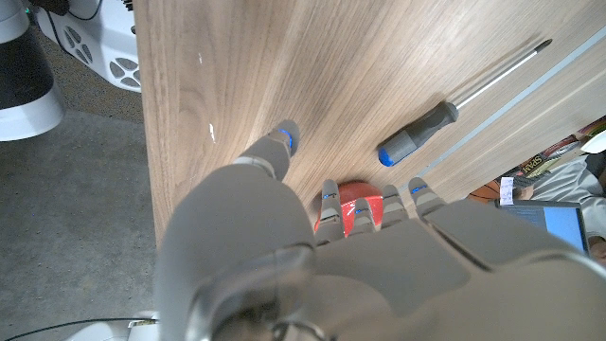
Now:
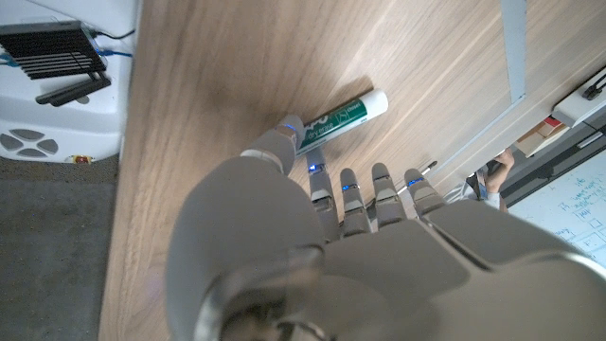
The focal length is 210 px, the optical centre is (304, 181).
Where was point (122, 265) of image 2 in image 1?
[153, 93]
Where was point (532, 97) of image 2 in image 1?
out of view
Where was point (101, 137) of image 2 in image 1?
hidden
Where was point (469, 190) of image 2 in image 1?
[590, 180]
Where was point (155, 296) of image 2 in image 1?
[193, 166]
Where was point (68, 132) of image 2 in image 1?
hidden
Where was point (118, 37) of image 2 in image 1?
out of view
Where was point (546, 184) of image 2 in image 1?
out of view
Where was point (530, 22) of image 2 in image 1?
out of view
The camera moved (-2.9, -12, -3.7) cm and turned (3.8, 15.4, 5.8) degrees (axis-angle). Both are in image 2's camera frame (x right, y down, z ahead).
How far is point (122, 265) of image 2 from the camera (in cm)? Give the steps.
Match in image 1: (153, 93)
Lens distortion: small, but non-square pixels can throw off triangulation
Depth ≈ 19.5 cm
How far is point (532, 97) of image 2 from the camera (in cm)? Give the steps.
Match in image 1: out of view, so can't triangulate
Depth ≈ 34.2 cm
